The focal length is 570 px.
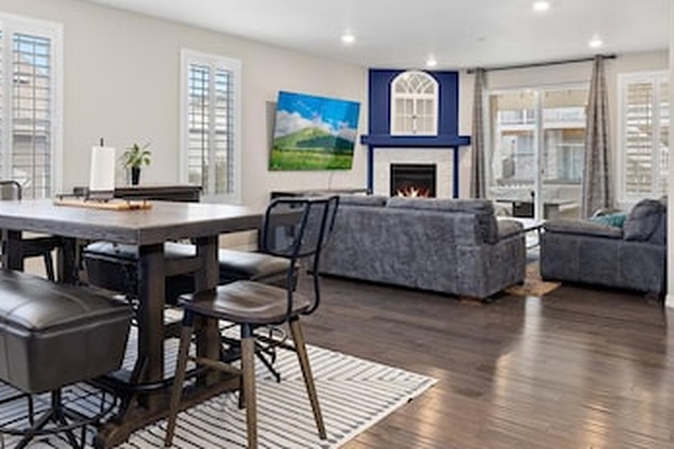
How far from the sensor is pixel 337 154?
872 cm

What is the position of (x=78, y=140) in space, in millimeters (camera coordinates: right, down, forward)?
(-2435, -796, 5241)

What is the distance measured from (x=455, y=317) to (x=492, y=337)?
0.49 m

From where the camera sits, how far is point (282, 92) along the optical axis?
7390 millimetres

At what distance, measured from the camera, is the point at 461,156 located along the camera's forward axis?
947 centimetres

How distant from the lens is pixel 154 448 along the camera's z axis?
237cm

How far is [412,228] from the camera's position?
500cm

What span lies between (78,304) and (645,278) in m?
4.56

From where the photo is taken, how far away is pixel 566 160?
29.1 feet

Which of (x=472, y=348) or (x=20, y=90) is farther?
(x=20, y=90)

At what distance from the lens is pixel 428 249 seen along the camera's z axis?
16.3 feet

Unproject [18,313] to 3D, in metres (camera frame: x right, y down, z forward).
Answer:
(-1.13, 0.31, 2.03)

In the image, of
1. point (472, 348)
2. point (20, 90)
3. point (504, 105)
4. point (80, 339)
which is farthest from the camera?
point (504, 105)

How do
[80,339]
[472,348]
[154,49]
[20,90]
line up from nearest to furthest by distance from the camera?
[80,339] < [472,348] < [20,90] < [154,49]

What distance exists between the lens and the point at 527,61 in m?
8.58

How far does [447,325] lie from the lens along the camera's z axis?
4165mm

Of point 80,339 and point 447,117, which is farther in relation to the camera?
point 447,117

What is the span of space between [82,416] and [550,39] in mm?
6689

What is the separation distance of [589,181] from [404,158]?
2.80 metres

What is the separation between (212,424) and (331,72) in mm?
6743

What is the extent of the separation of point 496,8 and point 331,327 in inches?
143

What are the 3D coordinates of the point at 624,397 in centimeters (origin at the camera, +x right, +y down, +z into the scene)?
(139, 82, 296)

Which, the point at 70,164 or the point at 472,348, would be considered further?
the point at 70,164
